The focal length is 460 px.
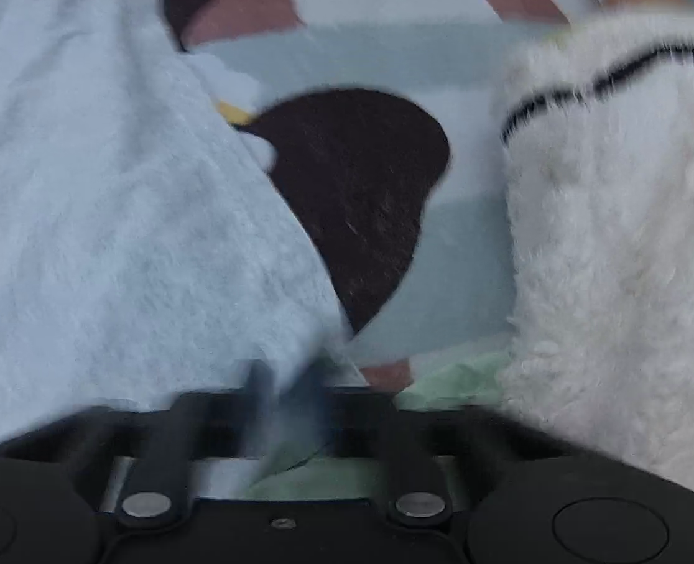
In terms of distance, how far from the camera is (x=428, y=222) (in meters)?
0.22

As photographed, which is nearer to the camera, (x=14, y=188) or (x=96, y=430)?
(x=96, y=430)

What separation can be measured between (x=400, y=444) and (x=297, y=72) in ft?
0.75

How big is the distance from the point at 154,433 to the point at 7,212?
19.0 cm

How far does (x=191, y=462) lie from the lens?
0.213 ft

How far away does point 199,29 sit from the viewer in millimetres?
256

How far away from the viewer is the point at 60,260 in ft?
0.59

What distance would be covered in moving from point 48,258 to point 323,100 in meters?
0.16

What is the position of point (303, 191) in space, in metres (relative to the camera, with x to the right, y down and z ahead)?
(-0.020, -0.043, 0.219)

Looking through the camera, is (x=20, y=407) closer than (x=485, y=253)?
Yes

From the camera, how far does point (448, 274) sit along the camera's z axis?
213 millimetres

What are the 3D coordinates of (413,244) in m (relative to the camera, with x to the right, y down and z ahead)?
(0.031, -0.018, 0.216)

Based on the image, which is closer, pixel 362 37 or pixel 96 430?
pixel 96 430

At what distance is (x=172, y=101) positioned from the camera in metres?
0.22

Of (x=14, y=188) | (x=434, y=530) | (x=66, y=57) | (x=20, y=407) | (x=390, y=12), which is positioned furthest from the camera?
(x=390, y=12)

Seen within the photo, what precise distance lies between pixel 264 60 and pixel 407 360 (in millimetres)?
187

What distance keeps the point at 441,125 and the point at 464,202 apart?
0.05m

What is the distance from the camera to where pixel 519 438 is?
0.08 metres

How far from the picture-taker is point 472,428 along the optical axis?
8.1cm

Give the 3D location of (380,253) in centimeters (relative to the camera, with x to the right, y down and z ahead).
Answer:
(1.6, -1.3, 21.3)

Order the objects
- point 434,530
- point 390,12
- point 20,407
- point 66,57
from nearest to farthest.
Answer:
1. point 434,530
2. point 20,407
3. point 66,57
4. point 390,12

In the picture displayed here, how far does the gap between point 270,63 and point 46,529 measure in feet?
0.85

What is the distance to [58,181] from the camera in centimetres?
19.5
